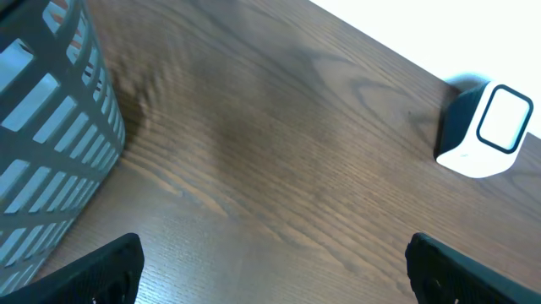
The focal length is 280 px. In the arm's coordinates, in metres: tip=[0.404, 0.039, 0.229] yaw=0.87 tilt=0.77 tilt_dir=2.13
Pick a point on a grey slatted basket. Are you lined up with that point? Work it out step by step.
Grey slatted basket: at (62, 132)
Going straight down, the gripper lands at: (211, 233)
Offset right in the picture ≈ -0.118 m
Offset up in the picture ≈ 0.070 m
Picture right, in the arm's axes = (cos(yaw), sin(yaw)) = (cos(0.87), sin(0.87)) = (0.645, 0.764)
Picture up, in the arm's axes = (-sin(yaw), cos(yaw)) = (-0.764, 0.645)
Move = offset right × picture right + offset up × picture up = -0.118 × (0.645, 0.764) + 0.070 × (-0.764, 0.645) = (-0.130, -0.045) m
Target = tip + move = (0.404, 0.039) + (-0.130, -0.045) = (0.274, -0.006) m
Length of the move = √((-0.130)² + (-0.045)²) = 0.138 m
Lined up (within 0.02 m)? 0.138 ≥ 0.02, so no
